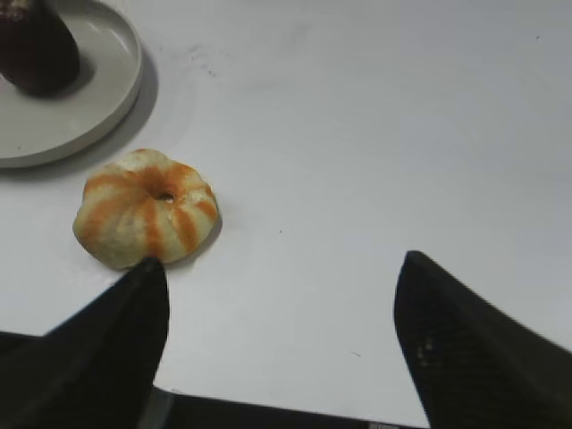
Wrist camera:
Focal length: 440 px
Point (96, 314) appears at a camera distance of 8.7 centimetres.
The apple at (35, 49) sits 38.5 centimetres from the camera.
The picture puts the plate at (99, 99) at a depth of 42.2 centimetres.
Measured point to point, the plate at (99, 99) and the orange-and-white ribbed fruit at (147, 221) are 17.2 centimetres apart.
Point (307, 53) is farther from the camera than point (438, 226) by 10.1 centimetres.
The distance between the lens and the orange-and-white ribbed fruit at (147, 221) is 31.7 centimetres.
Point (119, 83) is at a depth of 43.0 centimetres.
